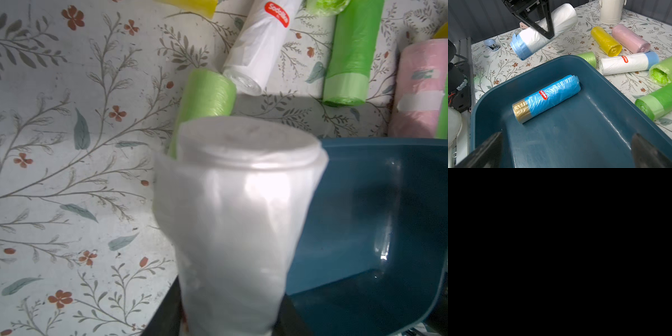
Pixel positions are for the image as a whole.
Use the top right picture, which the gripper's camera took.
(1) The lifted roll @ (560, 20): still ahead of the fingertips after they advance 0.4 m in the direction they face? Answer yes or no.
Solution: no
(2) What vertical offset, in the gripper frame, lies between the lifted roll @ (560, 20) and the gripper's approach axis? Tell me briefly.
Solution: Should be 0.050 m up.
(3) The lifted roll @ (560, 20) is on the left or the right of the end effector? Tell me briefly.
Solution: Left for the lifted roll @ (560, 20).
